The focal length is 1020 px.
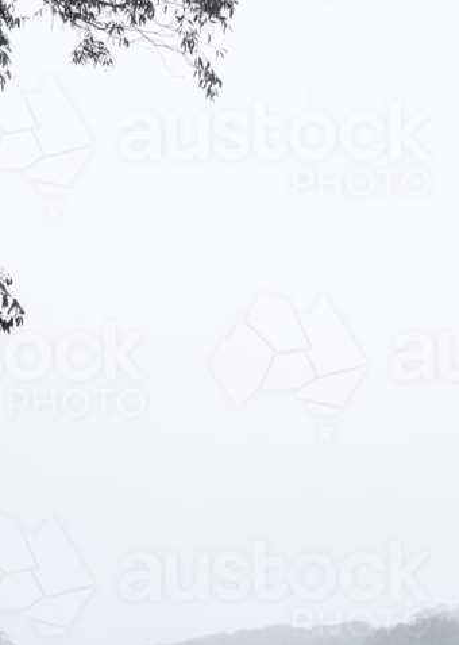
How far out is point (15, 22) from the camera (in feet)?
28.5

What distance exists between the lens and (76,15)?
28.3ft

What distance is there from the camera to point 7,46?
28.7 ft

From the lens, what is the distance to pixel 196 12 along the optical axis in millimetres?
9039
